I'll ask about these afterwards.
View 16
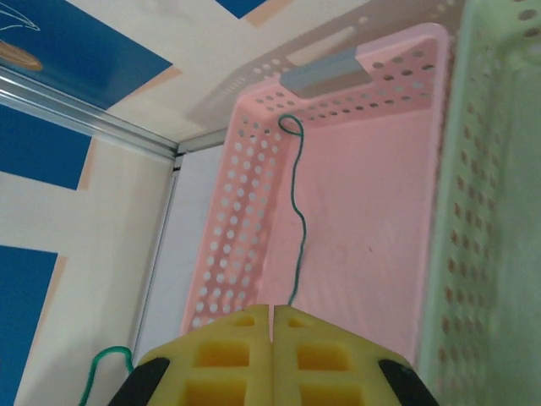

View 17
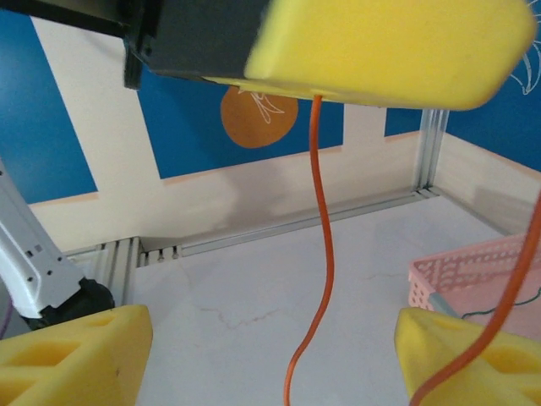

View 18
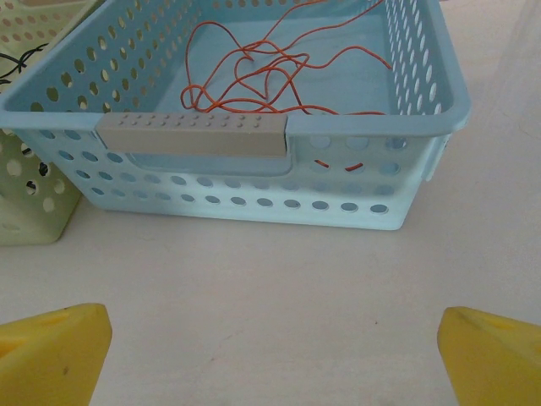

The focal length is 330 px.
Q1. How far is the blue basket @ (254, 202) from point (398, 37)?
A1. 6.6 in.

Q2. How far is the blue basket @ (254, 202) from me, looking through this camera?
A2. 6.9 in.

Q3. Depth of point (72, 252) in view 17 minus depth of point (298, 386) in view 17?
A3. 11.2 in.

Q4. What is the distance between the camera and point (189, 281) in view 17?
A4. 23.6 in.

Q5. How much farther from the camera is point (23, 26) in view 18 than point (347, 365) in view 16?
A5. 11.7 in.

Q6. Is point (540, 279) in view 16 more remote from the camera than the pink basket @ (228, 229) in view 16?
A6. Nope.

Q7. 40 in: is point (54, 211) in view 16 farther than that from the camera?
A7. Nope.

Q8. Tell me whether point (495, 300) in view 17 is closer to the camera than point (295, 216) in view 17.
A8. Yep.

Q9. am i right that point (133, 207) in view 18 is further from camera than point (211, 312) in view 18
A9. Yep.

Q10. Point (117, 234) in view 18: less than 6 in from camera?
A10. Nope.

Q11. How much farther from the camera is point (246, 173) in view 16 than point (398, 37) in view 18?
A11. 4.4 in.

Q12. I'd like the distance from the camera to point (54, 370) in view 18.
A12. 2.9 in.

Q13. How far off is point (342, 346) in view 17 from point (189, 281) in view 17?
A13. 11.3 in.

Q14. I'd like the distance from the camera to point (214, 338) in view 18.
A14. 6.2 in.

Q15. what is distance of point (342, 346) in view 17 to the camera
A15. 18.3 in.

